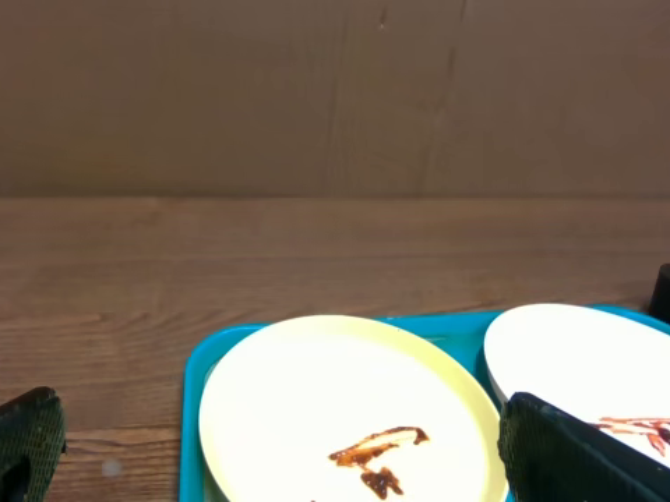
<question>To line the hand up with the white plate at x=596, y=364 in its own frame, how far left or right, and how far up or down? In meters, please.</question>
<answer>right 0.248 meters, down 0.163 meters</answer>
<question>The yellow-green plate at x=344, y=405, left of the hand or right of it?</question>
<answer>right</answer>
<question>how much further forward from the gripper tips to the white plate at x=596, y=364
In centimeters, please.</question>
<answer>20.8 centimeters</answer>
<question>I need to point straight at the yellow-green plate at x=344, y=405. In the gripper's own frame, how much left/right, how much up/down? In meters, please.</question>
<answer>right 0.042 meters, down 0.154 meters</answer>
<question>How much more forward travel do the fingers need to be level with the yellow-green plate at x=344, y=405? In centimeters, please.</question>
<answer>15.7 centimeters</answer>
